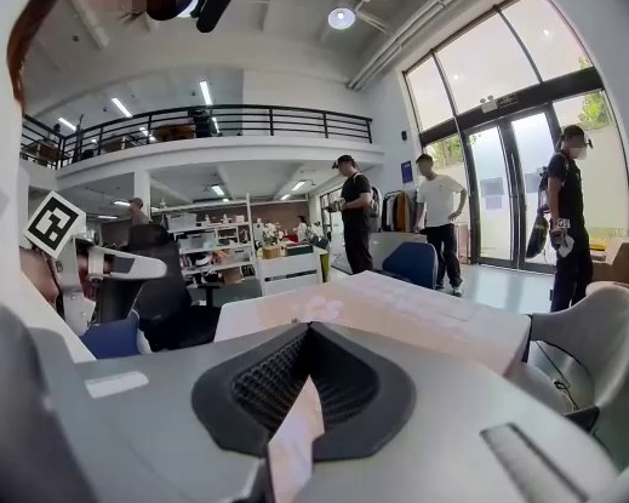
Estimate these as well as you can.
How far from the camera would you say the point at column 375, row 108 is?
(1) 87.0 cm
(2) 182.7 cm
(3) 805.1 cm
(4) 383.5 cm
(4)
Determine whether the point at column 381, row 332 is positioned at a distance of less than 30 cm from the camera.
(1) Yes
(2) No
(2)
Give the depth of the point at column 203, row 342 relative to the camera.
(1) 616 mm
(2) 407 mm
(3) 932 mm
(3)
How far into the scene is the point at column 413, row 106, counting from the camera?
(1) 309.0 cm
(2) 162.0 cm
(1)
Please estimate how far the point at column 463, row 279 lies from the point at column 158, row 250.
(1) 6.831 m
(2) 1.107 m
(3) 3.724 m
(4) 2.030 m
(3)
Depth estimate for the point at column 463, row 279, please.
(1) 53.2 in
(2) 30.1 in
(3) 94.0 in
(3)
